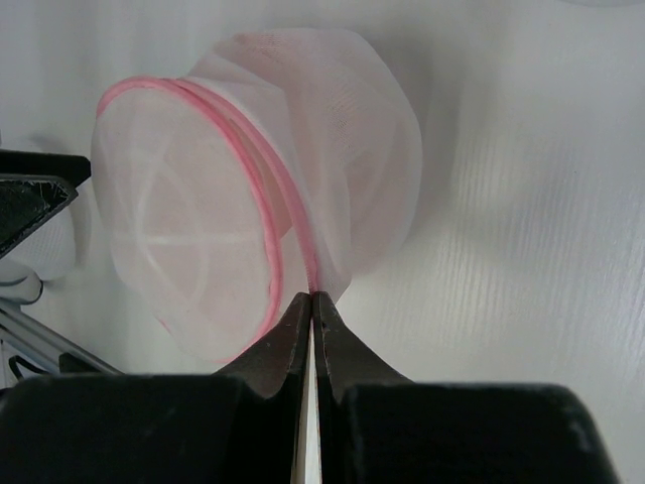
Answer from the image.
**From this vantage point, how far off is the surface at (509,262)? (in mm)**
about 228 millimetres

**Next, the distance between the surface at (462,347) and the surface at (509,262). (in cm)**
about 6.3 centimetres

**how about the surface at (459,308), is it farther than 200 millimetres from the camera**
yes

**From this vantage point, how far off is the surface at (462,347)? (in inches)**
about 9.9 inches

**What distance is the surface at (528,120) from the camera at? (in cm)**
about 21.1 centimetres

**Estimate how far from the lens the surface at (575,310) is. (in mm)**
about 215 millimetres

